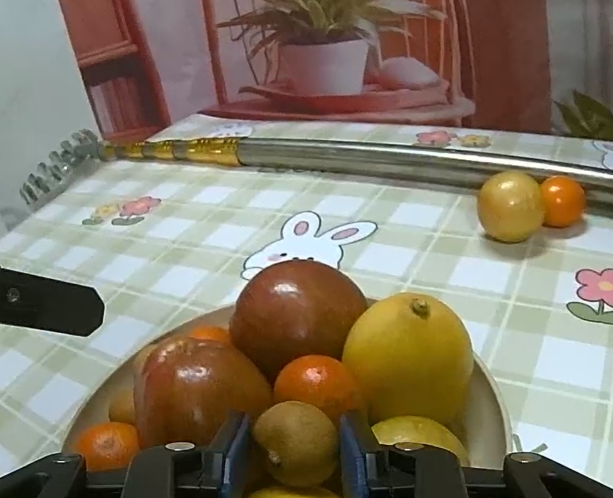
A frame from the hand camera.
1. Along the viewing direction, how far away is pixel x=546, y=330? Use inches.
Roughly 10.2 inches.
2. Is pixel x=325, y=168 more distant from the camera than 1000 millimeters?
No.
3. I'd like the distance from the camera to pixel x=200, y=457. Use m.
Roughly 0.103 meters.
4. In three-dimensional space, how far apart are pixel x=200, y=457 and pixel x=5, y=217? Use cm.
Roughly 151.3 centimeters.
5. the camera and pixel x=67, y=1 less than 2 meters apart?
Yes.
